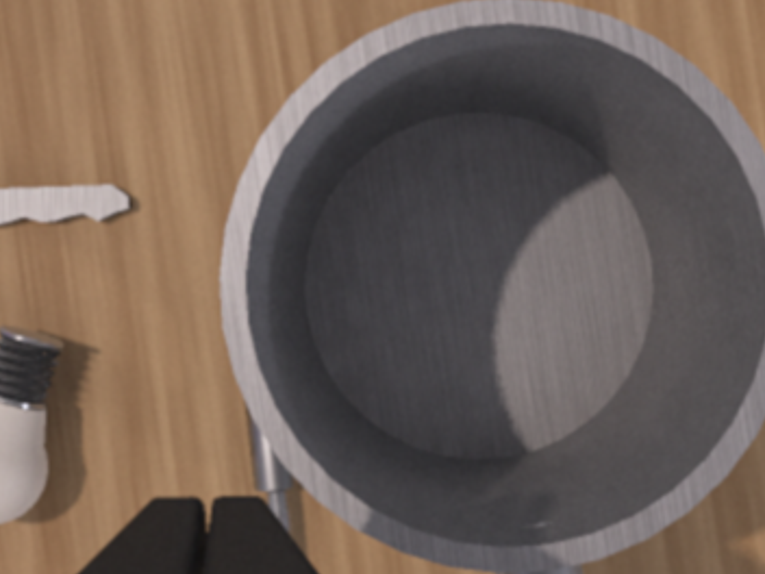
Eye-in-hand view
Compared with the fingertips, the bulb sits off to the side by 4.6 centimetres to the left.
By my estimate, the mug is 22.3 centimetres from the camera.
With the gripper as reference, the mug sits to the right.
Compared with the fingertips, the spot at pixel (109, 196) sits off to the side by 3.0 centimetres to the left.
The gripper's remaining advance to be level with the bulb is 8.2 centimetres.
